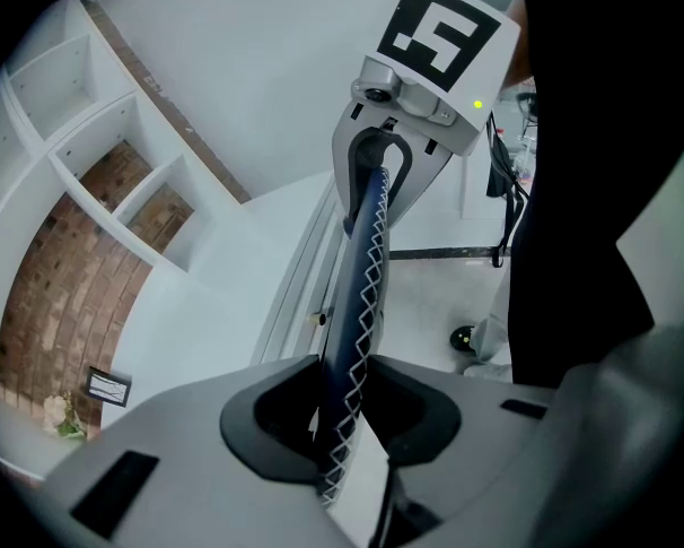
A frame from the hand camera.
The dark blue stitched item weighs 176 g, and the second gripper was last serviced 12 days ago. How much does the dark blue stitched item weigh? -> 176 g
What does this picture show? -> A fisheye view from a gripper shows a dark blue item with pale zigzag stitching held between its jaws and a second gripper bearing a black-and-white marker, in a room with white shelves and a brick-patterned surface.
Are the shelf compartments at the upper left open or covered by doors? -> They are open, with no doors covering them.
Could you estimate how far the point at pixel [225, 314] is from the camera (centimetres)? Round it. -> 23 cm
